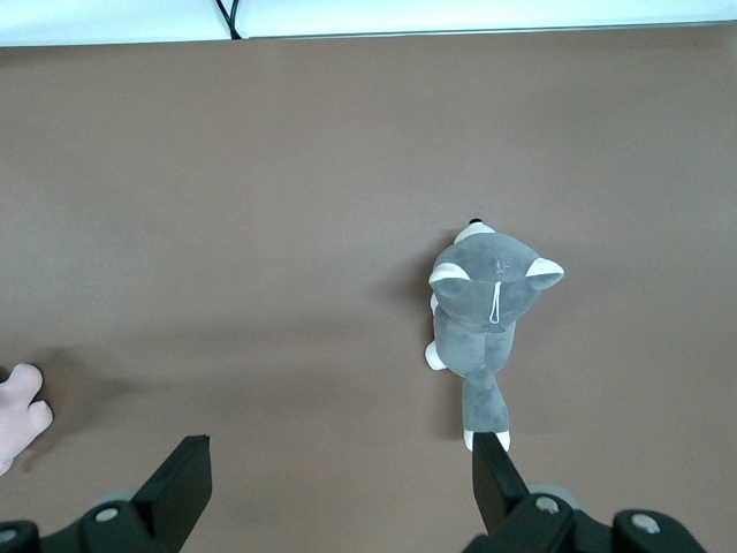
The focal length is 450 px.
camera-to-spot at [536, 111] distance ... 24.2 inches
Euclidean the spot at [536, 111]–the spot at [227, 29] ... 17.3 inches
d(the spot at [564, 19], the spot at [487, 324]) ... 17.6 inches
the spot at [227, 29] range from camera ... 23.8 inches
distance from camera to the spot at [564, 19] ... 24.0 inches
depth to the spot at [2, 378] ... 23.9 inches
